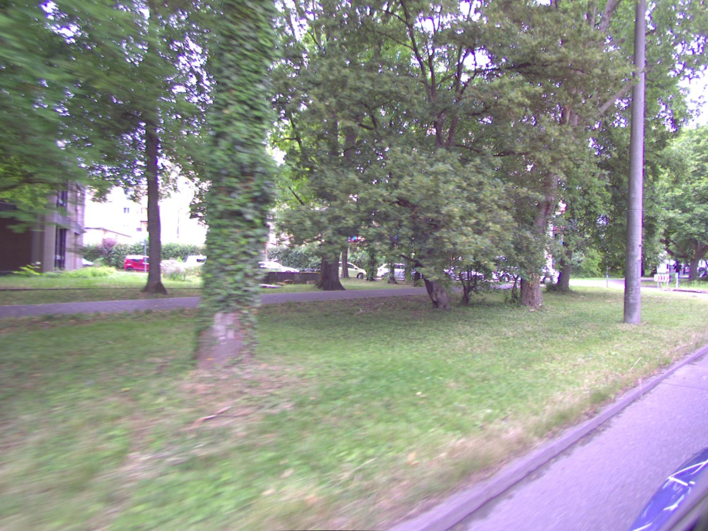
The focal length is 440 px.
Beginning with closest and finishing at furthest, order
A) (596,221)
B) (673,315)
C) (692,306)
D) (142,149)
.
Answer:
1. (142,149)
2. (673,315)
3. (692,306)
4. (596,221)

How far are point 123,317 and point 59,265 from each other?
19.7 meters

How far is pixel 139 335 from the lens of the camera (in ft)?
25.6

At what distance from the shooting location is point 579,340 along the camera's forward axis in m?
8.35

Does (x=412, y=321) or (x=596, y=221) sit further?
(x=596, y=221)

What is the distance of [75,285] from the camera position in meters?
16.1

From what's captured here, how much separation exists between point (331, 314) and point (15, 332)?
22.8ft

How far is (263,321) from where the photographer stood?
10163 mm

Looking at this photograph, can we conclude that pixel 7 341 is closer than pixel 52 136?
No

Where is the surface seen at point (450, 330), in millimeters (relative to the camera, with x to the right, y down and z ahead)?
(2008, 1303, 9317)

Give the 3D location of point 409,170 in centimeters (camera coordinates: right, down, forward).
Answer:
(105, -175, 843)

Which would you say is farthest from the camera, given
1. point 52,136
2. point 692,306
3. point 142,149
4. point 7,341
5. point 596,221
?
point 596,221

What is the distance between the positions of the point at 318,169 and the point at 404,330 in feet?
12.0

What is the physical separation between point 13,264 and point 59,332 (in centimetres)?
1639

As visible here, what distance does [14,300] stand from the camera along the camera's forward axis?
12197mm

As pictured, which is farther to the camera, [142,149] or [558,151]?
[558,151]

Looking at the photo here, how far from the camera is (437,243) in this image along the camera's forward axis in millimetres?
7776

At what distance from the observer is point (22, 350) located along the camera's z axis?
20.8 feet

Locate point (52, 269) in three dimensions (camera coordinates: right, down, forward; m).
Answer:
(-14.57, 0.17, 20.49)

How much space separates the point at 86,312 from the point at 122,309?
843 millimetres

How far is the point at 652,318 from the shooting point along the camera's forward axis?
11267 mm

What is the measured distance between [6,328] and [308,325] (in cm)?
579

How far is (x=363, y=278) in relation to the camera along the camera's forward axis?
3170 centimetres
